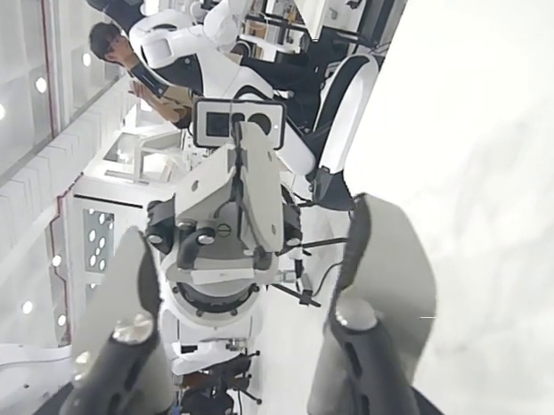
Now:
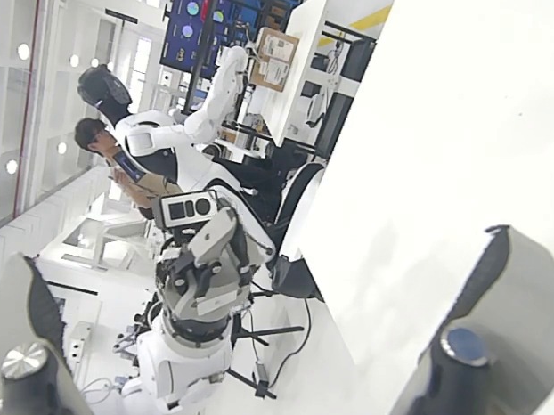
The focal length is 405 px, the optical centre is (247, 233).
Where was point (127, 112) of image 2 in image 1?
[140, 15]
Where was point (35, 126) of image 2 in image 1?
[55, 37]
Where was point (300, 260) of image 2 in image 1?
[340, 173]
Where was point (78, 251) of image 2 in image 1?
[119, 167]
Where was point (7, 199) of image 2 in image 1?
[43, 119]
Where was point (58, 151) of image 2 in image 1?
[83, 63]
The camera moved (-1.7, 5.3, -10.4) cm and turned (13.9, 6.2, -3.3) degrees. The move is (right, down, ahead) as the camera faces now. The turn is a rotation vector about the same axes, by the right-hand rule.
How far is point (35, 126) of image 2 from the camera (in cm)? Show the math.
Same point in image 1: (55, 37)
Lens distortion: small
Corrected for the turn = (55, 37) rotated by (-13.9, -6.2, 3.3) degrees = (27, 129)
Shift in x = 27 - 35 = -8 px, too small to triangulate
Depth by eye ≈ 577.5 cm
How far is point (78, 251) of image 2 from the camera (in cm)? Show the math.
Same point in image 1: (119, 167)
Lens distortion: small
Corrected for the turn = (119, 167) rotated by (-13.9, -6.2, 3.3) degrees = (72, 257)
Shift in x = 72 - 78 = -6 px, too small to triangulate
Depth by eye ≈ 597.1 cm
